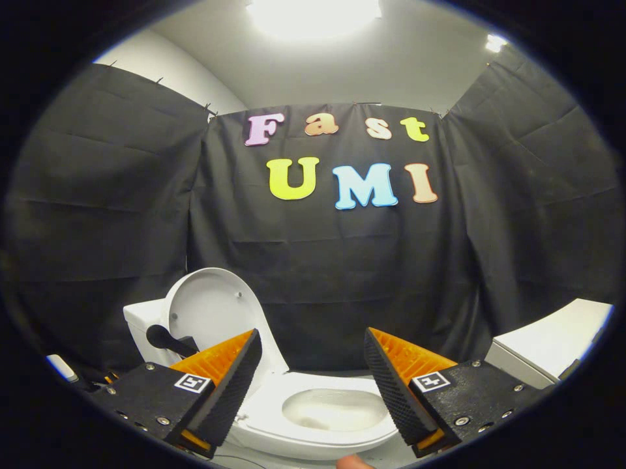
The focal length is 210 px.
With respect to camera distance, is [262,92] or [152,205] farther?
[262,92]

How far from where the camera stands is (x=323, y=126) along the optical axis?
53.21 inches

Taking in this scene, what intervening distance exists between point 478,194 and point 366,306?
2.977 feet

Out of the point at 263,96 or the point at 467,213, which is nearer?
the point at 467,213

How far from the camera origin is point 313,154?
128.7 centimetres

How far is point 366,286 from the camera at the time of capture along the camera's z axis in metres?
1.04

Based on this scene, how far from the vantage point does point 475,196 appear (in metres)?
0.87

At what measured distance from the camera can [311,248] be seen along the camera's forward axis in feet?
3.67

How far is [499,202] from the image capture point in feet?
2.34

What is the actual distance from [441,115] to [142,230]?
7.257 feet

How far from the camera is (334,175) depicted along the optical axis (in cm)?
122.4

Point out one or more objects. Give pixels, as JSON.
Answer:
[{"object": "tank", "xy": [141, 327]}]

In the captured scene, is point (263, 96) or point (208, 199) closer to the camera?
point (208, 199)

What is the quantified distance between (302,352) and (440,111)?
7.683ft

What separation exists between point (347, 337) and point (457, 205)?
1.04 metres

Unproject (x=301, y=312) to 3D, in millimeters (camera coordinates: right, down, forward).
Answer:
(-61, 463, 1042)

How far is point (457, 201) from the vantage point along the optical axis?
102.4cm

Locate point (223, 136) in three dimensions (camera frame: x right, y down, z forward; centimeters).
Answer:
(-65.0, -82.0, 130.0)
